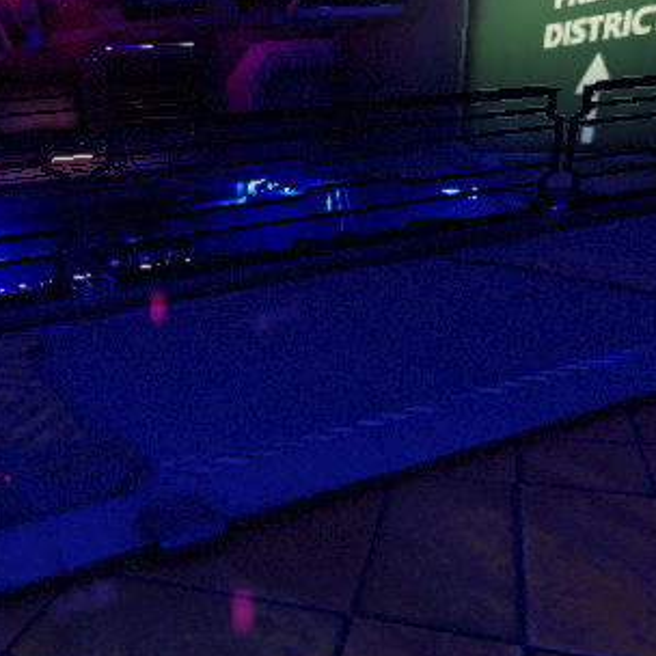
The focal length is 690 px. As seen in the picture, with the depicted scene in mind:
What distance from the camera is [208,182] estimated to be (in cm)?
1854

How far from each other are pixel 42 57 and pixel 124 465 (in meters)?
24.9

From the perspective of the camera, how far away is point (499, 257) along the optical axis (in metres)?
6.90

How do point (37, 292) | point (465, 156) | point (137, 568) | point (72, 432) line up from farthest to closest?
point (465, 156)
point (37, 292)
point (72, 432)
point (137, 568)

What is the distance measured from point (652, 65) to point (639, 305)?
1267 cm

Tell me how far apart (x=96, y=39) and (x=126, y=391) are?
780 inches

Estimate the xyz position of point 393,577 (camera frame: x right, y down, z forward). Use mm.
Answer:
(191, 756, 2061)

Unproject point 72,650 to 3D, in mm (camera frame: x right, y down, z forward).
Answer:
(-690, 877, 1681)

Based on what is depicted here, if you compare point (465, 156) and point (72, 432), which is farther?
point (465, 156)

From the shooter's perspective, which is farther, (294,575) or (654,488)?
(654,488)

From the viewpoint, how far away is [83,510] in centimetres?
232

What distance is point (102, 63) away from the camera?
93.1 feet

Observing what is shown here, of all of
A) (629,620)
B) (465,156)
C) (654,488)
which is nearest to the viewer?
(629,620)

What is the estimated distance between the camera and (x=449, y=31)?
21.5m

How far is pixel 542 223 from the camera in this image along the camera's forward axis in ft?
27.0

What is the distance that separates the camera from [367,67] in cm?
2462

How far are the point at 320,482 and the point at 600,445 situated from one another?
1.16 meters

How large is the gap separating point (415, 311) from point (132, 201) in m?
12.9

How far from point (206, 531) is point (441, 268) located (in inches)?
192

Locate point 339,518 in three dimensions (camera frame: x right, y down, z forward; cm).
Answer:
(3, 67, 237)

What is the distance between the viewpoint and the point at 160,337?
4.88 m

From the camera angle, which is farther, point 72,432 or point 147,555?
point 72,432

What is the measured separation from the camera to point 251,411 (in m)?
3.57
